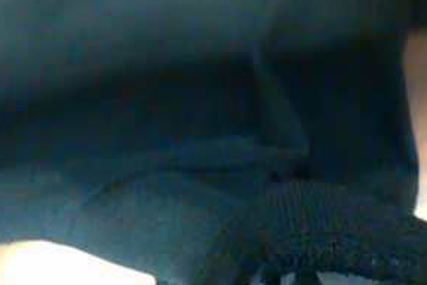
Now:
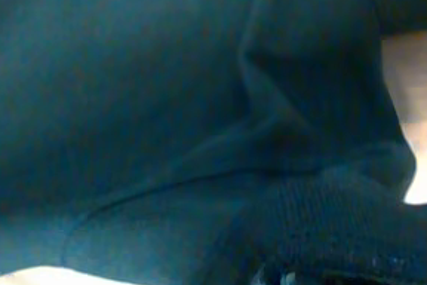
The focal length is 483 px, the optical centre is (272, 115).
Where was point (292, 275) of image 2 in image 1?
on the gripper
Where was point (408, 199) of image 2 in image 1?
out of view
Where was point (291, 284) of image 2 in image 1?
on the gripper
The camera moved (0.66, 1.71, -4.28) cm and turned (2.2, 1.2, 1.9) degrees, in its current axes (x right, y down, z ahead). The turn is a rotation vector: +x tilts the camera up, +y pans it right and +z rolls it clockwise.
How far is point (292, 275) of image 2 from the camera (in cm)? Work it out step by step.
In image 1: it moves with the camera, so can't triangulate
Depth: about 8.5 cm
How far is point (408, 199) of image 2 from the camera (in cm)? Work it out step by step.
In image 1: out of view, so can't triangulate
Depth: about 28.9 cm
